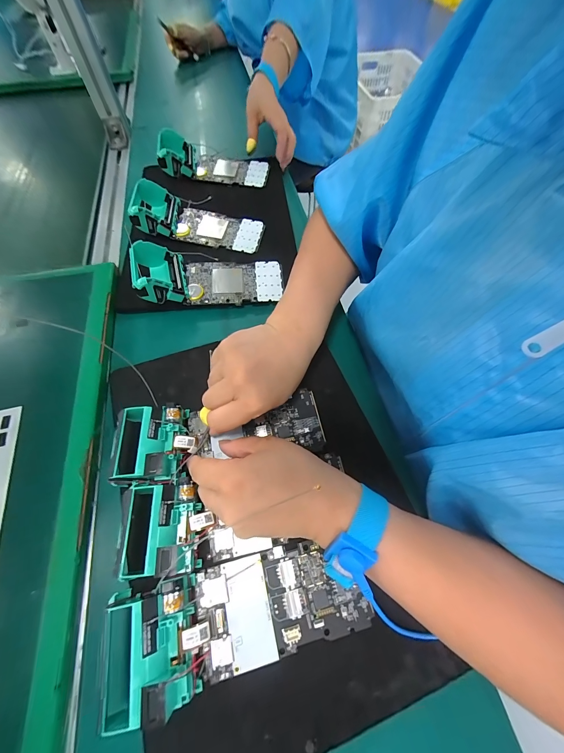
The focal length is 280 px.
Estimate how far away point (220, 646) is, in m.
0.182
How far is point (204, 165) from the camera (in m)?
0.461
